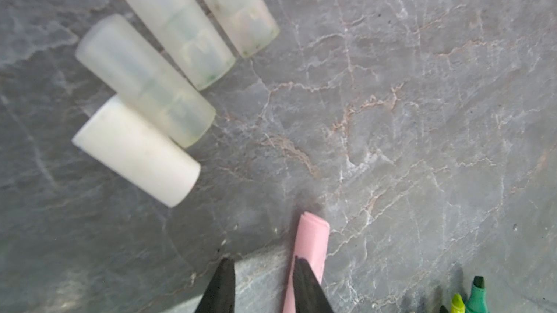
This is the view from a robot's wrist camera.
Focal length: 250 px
- fingertip centering move for the short pink plastic pen cap located at x=311, y=242: Right 2.1 centimetres, up 0.0 centimetres
- TCP to the short pink plastic pen cap located at x=311, y=242 along tool axis: 1.2 centimetres
